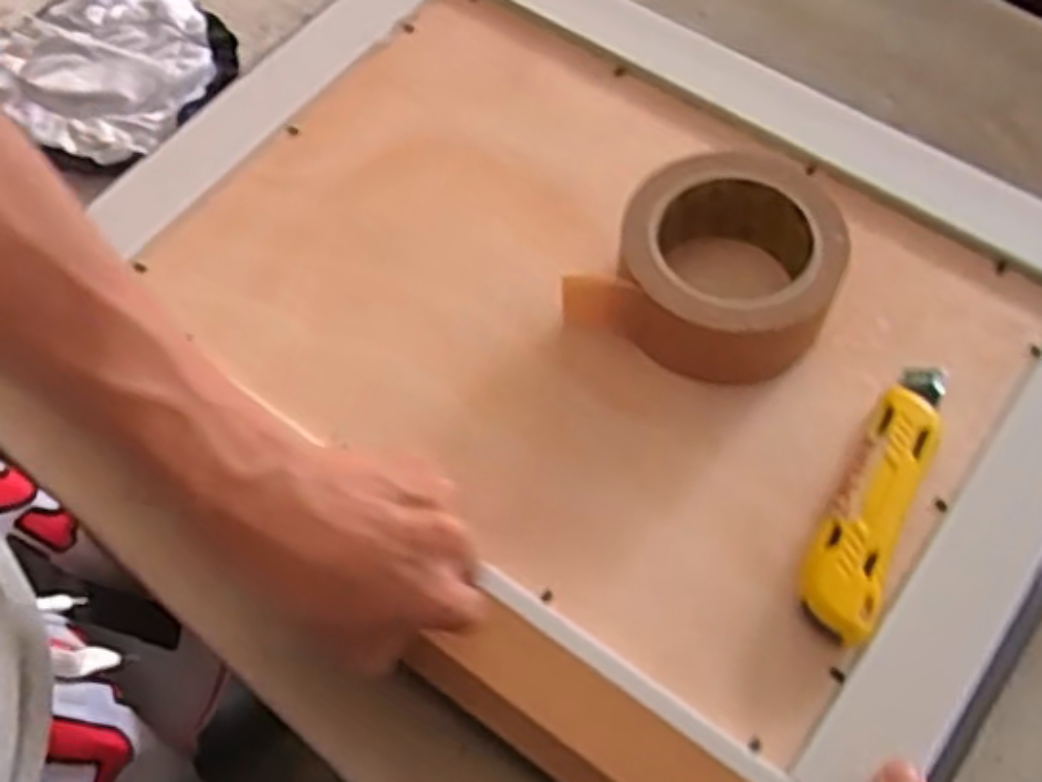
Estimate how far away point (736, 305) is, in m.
0.51
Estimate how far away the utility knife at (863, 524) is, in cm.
48.9
